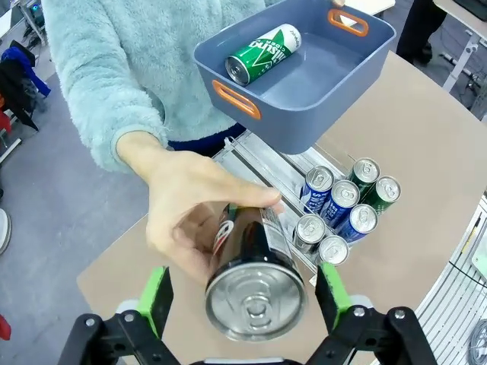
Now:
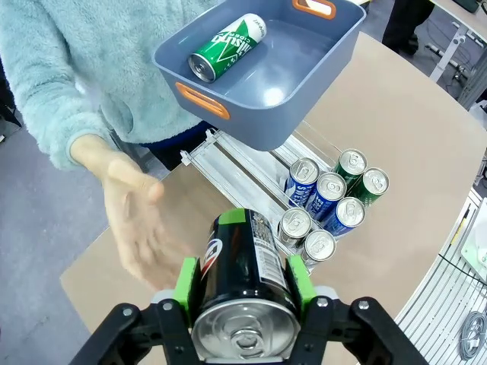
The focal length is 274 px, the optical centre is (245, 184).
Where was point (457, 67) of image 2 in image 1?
[471, 75]
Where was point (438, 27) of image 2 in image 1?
[452, 35]
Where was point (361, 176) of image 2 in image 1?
[374, 184]
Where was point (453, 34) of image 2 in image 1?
[465, 42]
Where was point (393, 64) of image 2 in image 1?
[406, 74]
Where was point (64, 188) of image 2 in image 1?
[80, 192]
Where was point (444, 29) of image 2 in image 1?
[458, 37]
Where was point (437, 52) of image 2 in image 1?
[451, 60]
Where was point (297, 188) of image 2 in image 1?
[313, 195]
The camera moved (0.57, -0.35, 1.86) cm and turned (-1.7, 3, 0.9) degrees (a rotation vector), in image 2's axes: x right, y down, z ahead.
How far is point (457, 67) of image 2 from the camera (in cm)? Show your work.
Match in image 1: (471, 75)
Lens distortion: too large to triangulate
Depth by eye: about 188.3 cm
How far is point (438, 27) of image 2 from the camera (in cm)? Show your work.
Match in image 1: (452, 35)
Lens distortion: too large to triangulate
Depth by eye: about 217.4 cm
